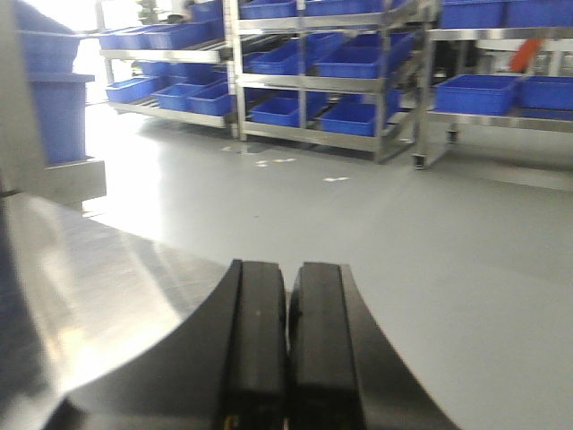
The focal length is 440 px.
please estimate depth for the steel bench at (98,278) Around 40 cm.
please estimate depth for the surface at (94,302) Around 37 cm.
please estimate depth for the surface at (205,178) Around 287 cm.
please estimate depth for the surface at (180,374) Around 7 cm.
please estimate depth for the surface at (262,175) Around 288 cm.
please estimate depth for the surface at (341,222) Around 219 cm.
